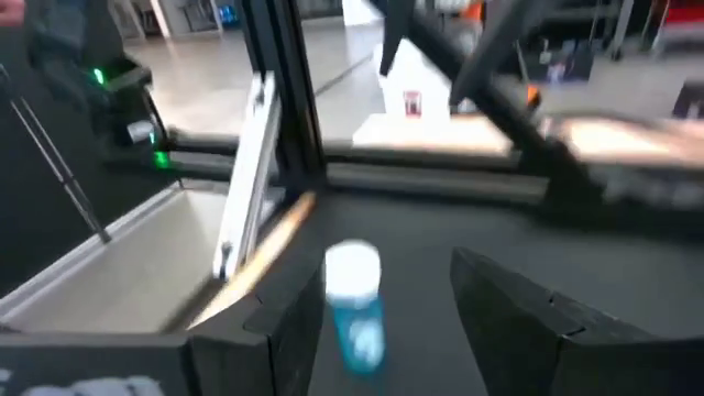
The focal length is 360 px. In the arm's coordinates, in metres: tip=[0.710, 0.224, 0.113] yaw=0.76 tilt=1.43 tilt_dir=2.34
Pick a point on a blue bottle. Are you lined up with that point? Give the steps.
Blue bottle: at (353, 263)
Spot straight below the gripper: below the picture
Error right in the picture ≈ -0.014 m
Error up in the picture ≈ 0.032 m
Picture right, in the arm's axes = (cos(yaw), sin(yaw)) = (cos(0.76), sin(0.76)) = (0.725, 0.689)
Picture up, in the arm's axes = (-sin(yaw), cos(yaw)) = (-0.689, 0.725)
Move = error right × picture right + error up × picture up = -0.014 × (0.725, 0.689) + 0.032 × (-0.689, 0.725) = (-0.032, 0.014) m
New position = tip + move = (0.710, 0.224) + (-0.032, 0.014) = (0.678, 0.238) m
Distance to move = √((-0.032)² + 0.014²) = 0.035 m
Lined up (within 0.02 m)? 0.035 ≥ 0.02, so no
